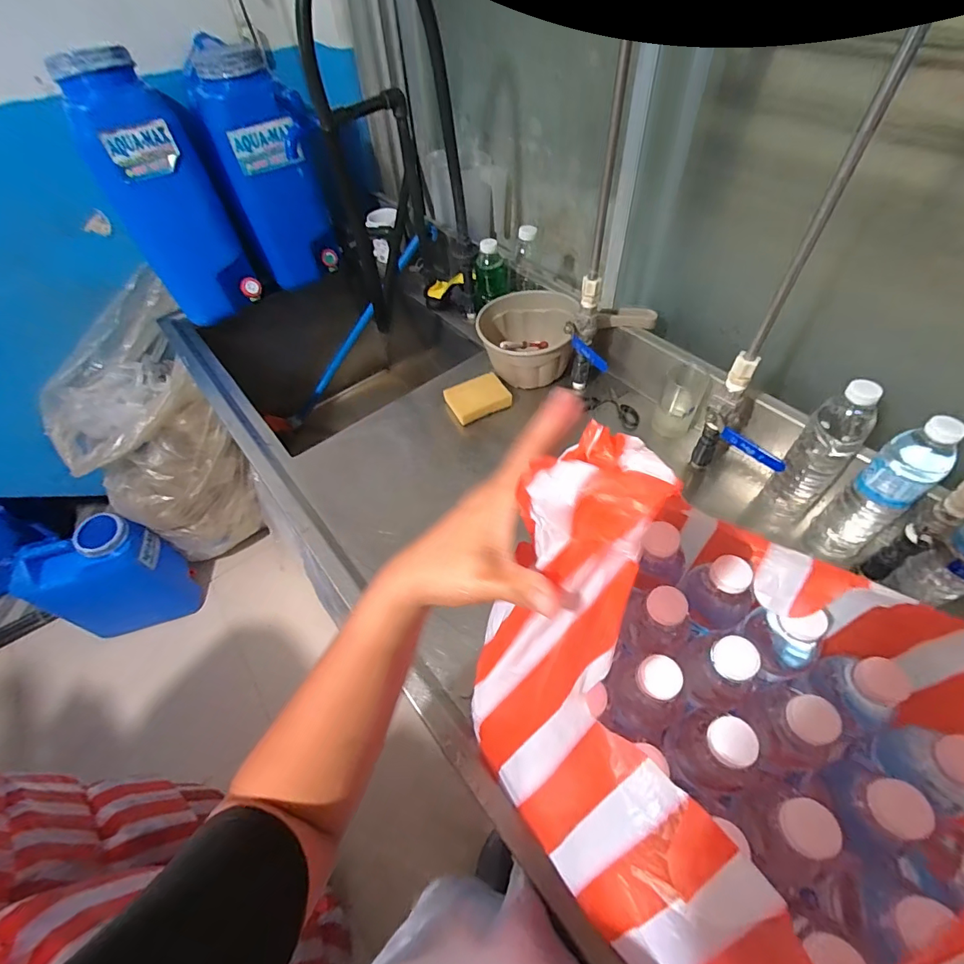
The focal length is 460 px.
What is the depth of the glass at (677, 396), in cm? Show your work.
Opposite edges: (694, 365), (668, 438)
Real size ≈ 12.0 cm
Size in pixels = √((694 - 668)² + (438 - 365)²) = 77 px
Distance from the camera = focal length × real size / size in pixels = 460 × 12.0 / 77 = 71.7 cm
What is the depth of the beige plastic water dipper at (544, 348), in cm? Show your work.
Opposite edges: (511, 387), (650, 309)
Real size ≈ 28.6 cm
Size in pixels = √((650 - 511)² + (387 - 309)²) = 159 px
Distance from the camera = focal length × real size / size in pixels = 460 × 28.6 / 159 = 82.7 cm
